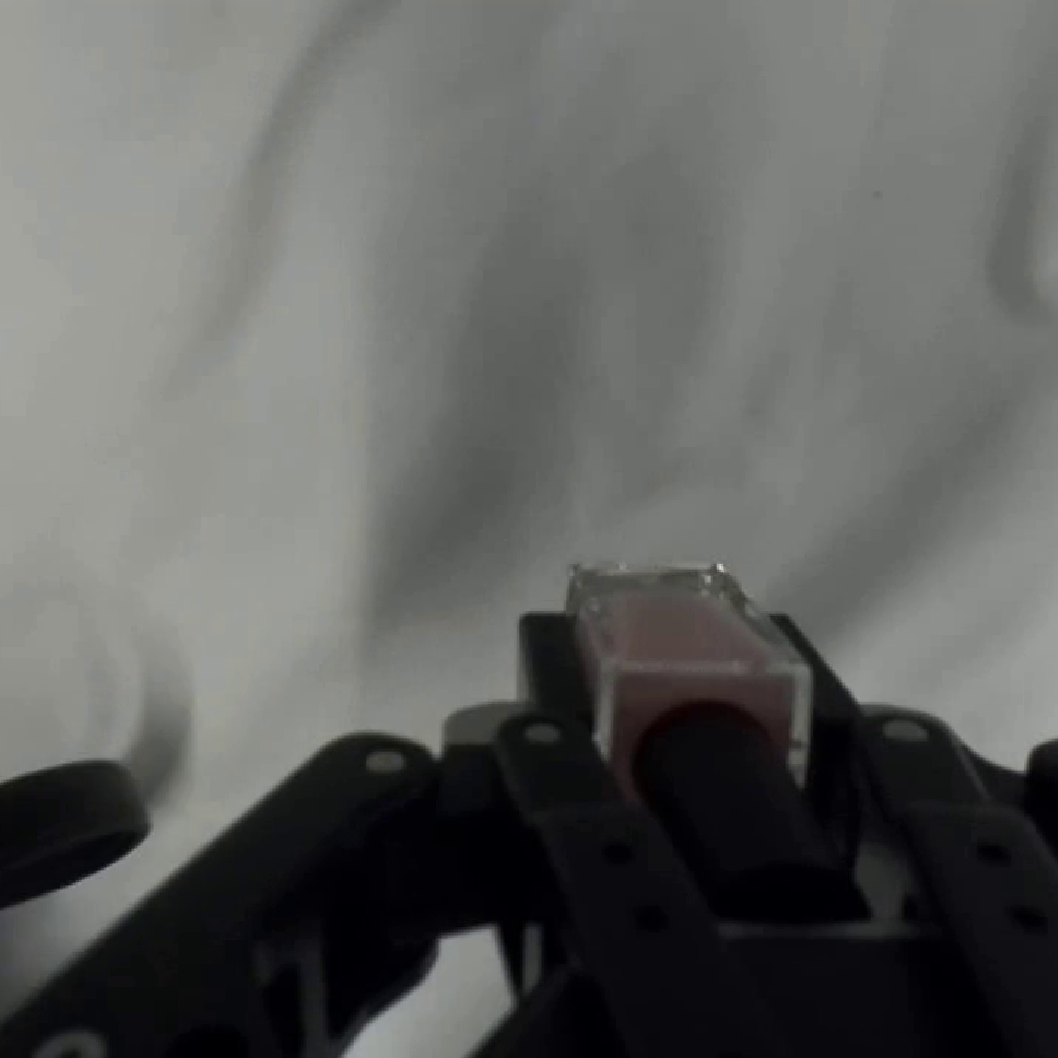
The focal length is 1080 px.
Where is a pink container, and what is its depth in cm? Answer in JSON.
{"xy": [686, 647], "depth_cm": 14.6}
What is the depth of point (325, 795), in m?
0.11
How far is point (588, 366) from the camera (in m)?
0.23
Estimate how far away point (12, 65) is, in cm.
20.4
